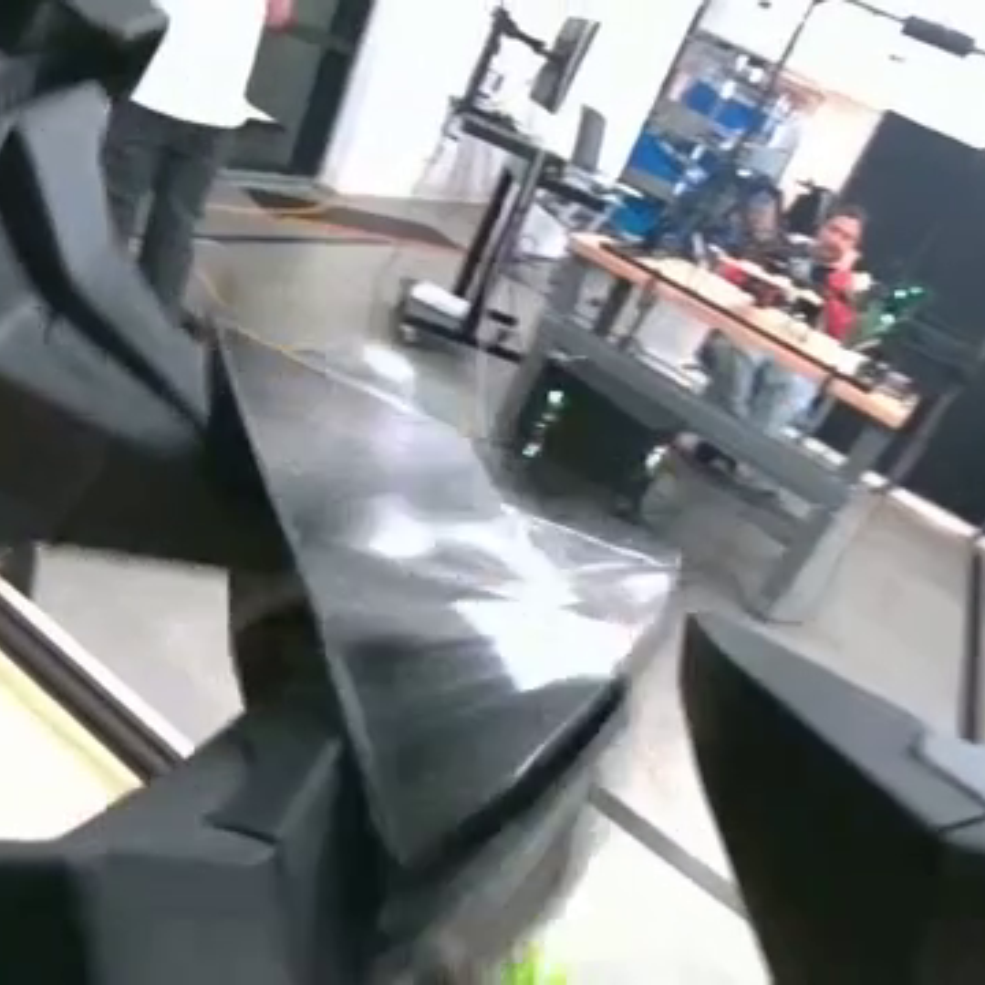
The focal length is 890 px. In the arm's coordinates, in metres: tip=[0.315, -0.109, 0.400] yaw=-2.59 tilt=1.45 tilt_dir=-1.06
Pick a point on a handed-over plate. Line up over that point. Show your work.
Handed-over plate: pixel (444, 592)
Going straight down, the gripper lands at: (560, 644)
Error right in the picture ≈ -0.015 m
Error up in the picture ≈ 0.002 m
Picture right, in the arm's axes = (cos(yaw), sin(yaw)) = (cos(-2.59), sin(-2.59)) = (-0.852, -0.524)
Picture up, in the arm's axes = (-sin(yaw), cos(yaw)) = (0.524, -0.852)
Move = error right × picture right + error up × picture up = -0.015 × (-0.852, -0.524) + 0.002 × (0.524, -0.852) = (0.014, 0.006) m
New position = tip + move = (0.315, -0.109) + (0.014, 0.006) = (0.329, -0.103) m
Length of the move = √(0.014² + 0.006²) = 0.015 m
Lined up before the move (within 0.02 m)? 0.015 < 0.02, so yes
